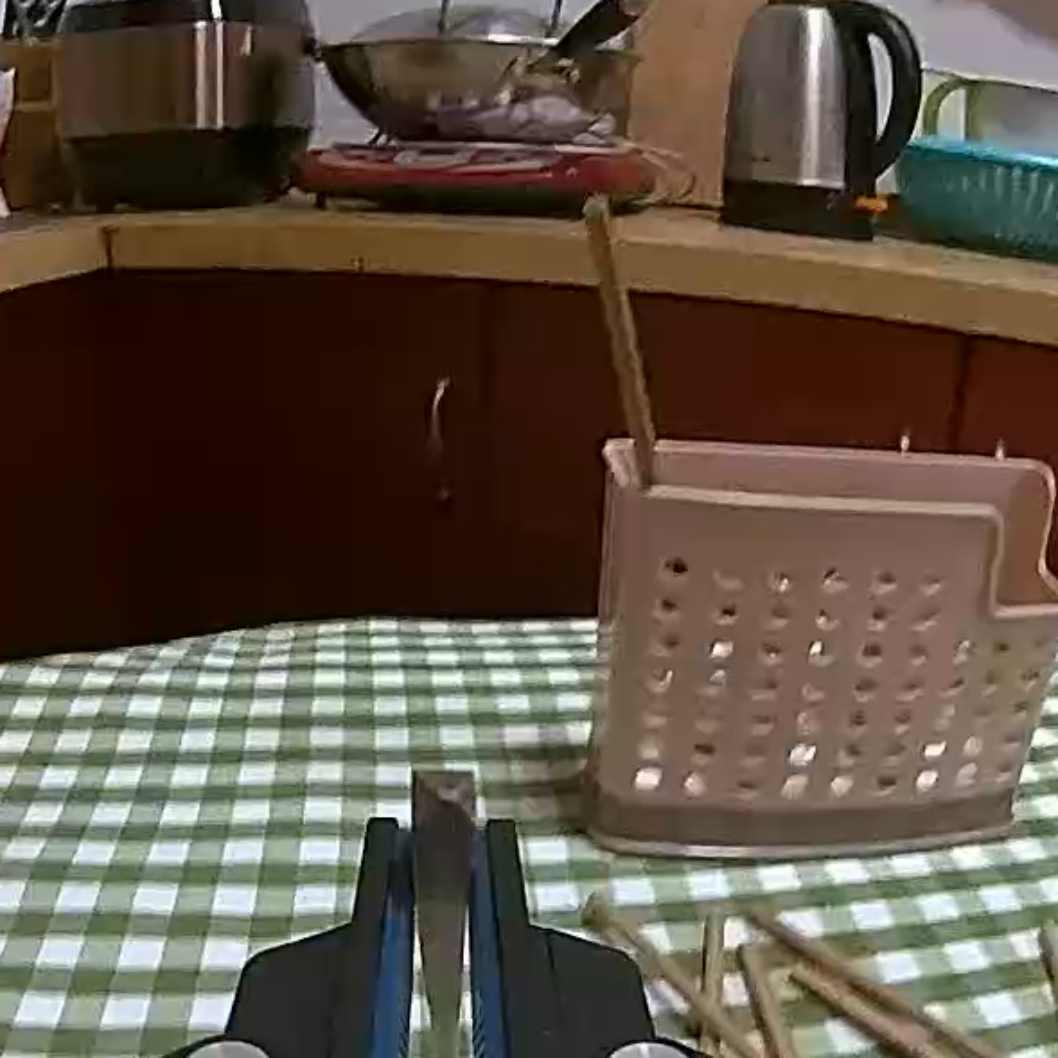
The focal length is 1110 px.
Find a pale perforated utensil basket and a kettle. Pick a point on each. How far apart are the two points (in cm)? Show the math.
Pale perforated utensil basket: at (825, 634), depth ~ 37.5 cm
Kettle: at (805, 141), depth ~ 90.5 cm
Offset across the image ~ 45.8 cm
Depth offset = 90.5 - 37.5 = 53.0 cm
Straight-line distance = sqrt(offset across the image**2 + depth offset**2) = sqrt(45.8**2 + 53.0**2) = 70.0 cm
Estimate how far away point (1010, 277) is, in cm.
75.9
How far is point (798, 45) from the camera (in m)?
0.89
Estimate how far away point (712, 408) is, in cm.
81.8
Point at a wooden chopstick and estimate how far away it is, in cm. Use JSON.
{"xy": [816, 960], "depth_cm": 35.4}
